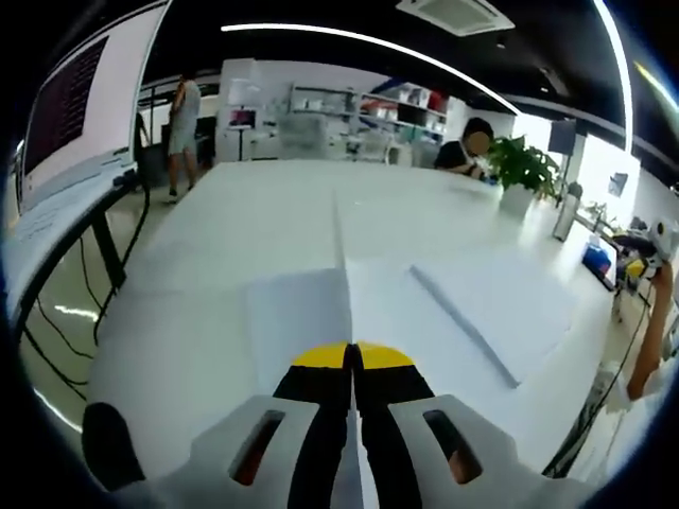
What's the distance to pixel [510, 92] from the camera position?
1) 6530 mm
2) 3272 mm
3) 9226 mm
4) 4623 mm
2
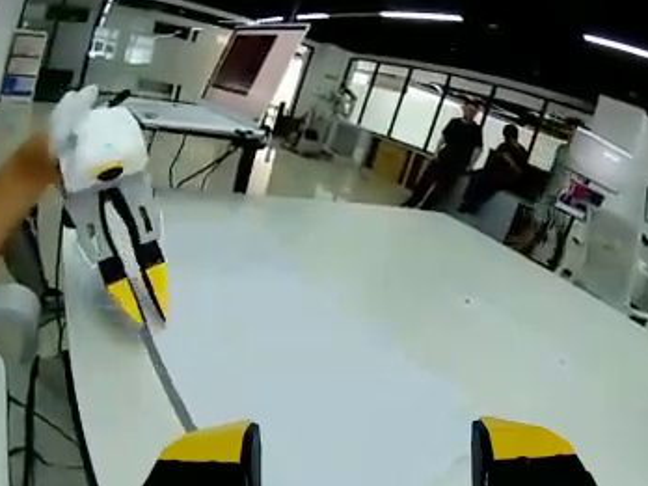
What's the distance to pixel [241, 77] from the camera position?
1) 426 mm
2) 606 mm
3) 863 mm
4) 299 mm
3
